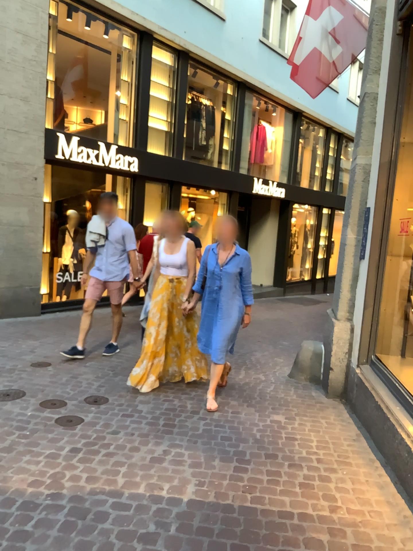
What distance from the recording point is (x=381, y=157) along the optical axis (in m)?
3.76

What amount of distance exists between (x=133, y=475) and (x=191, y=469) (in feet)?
1.11

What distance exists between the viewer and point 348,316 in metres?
4.18

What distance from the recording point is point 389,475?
9.22 ft

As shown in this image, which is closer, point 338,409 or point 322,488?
point 322,488

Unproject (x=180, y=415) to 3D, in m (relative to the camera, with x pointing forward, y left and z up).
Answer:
(3.51, 0.19, -1.11)

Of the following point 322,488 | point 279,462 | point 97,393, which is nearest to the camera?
point 322,488

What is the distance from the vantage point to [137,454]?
2.83 m

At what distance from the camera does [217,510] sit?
7.47 feet

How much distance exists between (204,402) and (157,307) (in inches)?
37.2

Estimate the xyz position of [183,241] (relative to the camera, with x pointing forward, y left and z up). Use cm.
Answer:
(419, 21, 26)

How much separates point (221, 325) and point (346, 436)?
50.8 inches

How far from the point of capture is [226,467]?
8.96 feet

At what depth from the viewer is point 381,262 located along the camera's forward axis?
386 cm

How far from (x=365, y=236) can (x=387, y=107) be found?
1.06 m

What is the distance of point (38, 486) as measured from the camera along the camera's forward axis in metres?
2.40

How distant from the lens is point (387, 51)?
365 centimetres

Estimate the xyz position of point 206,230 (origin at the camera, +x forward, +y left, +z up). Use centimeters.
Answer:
(418, -1, 35)

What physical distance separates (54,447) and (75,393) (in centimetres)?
101

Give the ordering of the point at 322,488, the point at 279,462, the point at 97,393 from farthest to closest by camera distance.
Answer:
the point at 97,393 > the point at 279,462 > the point at 322,488

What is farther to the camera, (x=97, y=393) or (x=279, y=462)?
(x=97, y=393)

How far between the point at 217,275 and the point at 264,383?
127 cm
